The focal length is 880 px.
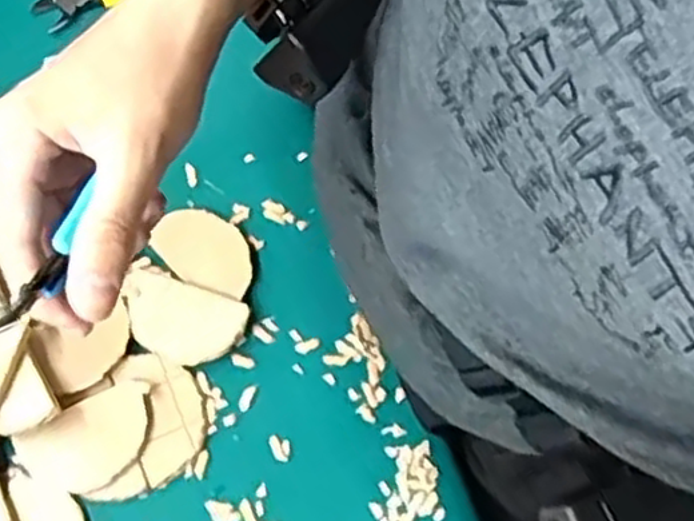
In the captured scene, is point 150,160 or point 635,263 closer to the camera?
point 635,263

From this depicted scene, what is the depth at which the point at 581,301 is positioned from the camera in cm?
26.9

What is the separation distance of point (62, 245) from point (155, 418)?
8.66 inches

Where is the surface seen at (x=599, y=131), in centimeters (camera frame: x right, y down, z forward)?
(5.8, -3.0, 21.0)

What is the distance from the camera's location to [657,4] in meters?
0.195

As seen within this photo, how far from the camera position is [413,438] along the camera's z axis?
493 millimetres

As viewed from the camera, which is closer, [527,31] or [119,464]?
[527,31]

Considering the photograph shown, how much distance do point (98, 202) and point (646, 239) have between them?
6.36 inches

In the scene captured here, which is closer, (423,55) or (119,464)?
(423,55)

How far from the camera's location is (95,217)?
0.891 ft

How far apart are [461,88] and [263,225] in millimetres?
266

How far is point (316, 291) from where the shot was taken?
51.0cm

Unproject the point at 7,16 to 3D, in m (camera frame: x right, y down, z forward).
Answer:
(-0.222, -0.158, 0.537)

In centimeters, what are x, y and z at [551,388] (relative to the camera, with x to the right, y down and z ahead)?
(7.3, 4.5, 34.3)

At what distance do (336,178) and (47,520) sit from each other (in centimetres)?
23.0

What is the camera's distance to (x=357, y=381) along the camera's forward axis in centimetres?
50.0

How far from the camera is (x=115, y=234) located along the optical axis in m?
0.269

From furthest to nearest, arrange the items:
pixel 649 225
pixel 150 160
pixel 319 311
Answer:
pixel 319 311, pixel 150 160, pixel 649 225

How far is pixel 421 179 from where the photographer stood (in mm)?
321

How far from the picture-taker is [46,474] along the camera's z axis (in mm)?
450

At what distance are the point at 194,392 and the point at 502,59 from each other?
308mm

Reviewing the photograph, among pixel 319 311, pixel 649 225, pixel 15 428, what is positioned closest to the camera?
pixel 649 225

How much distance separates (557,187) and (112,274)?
134 millimetres
